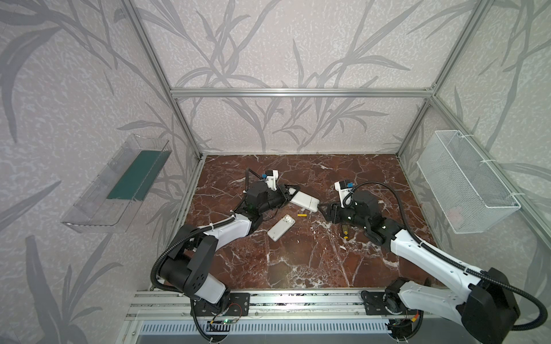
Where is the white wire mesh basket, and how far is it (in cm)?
(469, 194), 65.3 cm
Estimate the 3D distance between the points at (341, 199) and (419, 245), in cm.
26.3
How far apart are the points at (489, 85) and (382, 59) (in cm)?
38.1
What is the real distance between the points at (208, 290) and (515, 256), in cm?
91.5
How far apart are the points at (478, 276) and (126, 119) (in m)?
1.087
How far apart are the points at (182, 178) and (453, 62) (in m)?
1.356
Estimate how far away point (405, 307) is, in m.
0.640
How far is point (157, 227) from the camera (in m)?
0.916
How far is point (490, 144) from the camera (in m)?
0.725
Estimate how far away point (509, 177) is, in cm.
66.0
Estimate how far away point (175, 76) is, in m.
0.928
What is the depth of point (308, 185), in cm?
110.8
